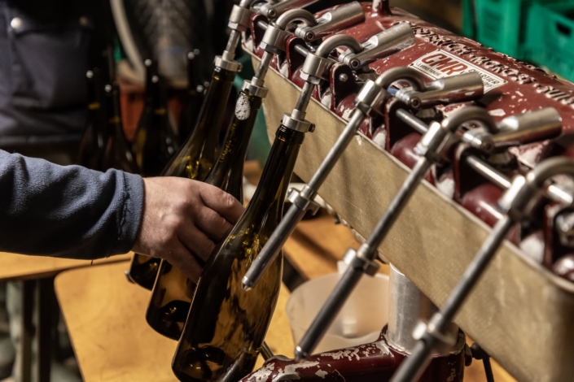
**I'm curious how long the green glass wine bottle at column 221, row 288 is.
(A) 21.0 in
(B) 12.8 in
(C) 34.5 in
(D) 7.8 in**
(B)

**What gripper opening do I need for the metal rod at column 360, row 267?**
0.5 in

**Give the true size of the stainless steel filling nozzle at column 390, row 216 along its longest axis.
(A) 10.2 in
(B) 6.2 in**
(A)

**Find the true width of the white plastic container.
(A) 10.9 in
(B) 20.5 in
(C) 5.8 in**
(C)

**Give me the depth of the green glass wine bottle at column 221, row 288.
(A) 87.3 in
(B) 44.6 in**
(B)

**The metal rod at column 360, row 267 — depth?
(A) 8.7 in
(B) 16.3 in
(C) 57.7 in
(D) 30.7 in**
(D)

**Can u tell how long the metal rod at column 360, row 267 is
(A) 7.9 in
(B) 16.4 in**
(A)

